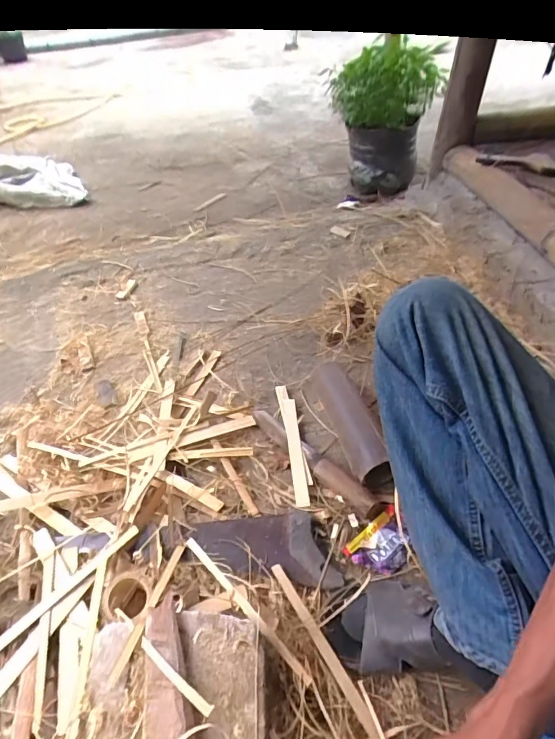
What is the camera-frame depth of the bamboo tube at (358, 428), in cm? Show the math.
Edges: (327, 362), (387, 496)
True size across the line of sight ≈ 26.5 cm
Apparent size = √((387 − 327)² + (496 − 362)²) = 147 px
Focal length ≈ 450 px
Distance = focal length × true size ÷ apparent size = 450 × 26.5 ÷ 147 = 81.1 cm
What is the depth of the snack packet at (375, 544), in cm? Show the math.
Edges: (343, 553), (393, 506)
True size across the line of sight ≈ 10.3 cm
Apparent size = √((393 − 343)² + (553 − 506)²) = 69 px
Distance = focal length × true size ÷ apparent size = 450 × 10.3 ÷ 69 = 67.2 cm
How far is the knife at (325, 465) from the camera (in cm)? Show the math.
Edges: (254, 411), (378, 514)
True size across the line of sight ≈ 27.9 cm
Apparent size = √((378 − 254)² + (514 − 411)²) = 161 px
Distance = focal length × true size ÷ apparent size = 450 × 27.9 ÷ 161 = 78.0 cm
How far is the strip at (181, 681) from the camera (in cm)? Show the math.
Edges: (141, 643), (211, 713)
True size across the line of sight ≈ 10.6 cm
Apparent size = √((211 − 141)² + (713 − 643)²) = 99 px
Distance = focal length × true size ÷ apparent size = 450 × 10.6 ÷ 99 = 48.2 cm
